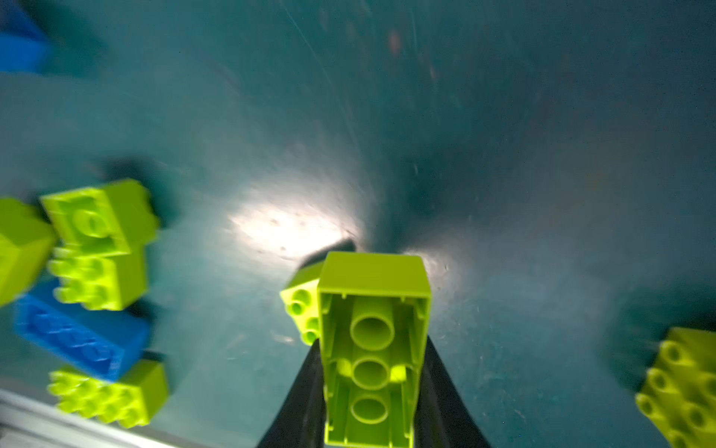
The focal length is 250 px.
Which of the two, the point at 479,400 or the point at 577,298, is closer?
the point at 577,298

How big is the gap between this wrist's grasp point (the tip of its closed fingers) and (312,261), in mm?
57

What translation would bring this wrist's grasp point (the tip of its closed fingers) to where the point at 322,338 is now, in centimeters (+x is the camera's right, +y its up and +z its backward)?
(-1.0, 1.4, 2.0)

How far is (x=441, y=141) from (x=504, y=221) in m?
0.048

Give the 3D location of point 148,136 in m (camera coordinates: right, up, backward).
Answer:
(-0.111, 0.035, -0.133)

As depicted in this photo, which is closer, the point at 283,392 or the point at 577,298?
the point at 577,298

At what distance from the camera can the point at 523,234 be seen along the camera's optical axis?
0.400 feet

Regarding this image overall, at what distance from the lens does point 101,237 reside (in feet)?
0.432

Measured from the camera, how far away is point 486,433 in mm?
159

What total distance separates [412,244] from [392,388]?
0.061 meters

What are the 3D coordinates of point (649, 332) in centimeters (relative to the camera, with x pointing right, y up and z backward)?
(14.7, -6.0, -12.8)

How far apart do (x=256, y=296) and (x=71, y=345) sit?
0.115 m

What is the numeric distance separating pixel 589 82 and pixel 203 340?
24.6 centimetres

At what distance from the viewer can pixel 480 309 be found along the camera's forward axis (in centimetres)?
13.6

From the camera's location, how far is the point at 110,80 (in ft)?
0.416

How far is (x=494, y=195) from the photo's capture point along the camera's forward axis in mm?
118

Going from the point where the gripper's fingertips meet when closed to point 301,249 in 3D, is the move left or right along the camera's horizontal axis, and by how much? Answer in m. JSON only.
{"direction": "left", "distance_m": 0.030}

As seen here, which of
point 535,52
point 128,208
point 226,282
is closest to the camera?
point 535,52

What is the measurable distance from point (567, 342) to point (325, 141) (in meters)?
0.161

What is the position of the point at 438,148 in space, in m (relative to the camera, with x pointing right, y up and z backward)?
(0.036, 0.025, -0.116)

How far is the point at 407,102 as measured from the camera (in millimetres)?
112

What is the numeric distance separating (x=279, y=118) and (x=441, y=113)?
2.96 inches

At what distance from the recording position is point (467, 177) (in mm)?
118

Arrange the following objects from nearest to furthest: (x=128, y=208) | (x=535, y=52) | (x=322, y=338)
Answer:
(x=322, y=338) < (x=535, y=52) < (x=128, y=208)

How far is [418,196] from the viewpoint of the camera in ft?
0.404

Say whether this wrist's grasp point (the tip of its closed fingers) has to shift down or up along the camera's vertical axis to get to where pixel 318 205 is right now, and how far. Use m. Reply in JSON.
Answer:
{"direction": "up", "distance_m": 0.052}
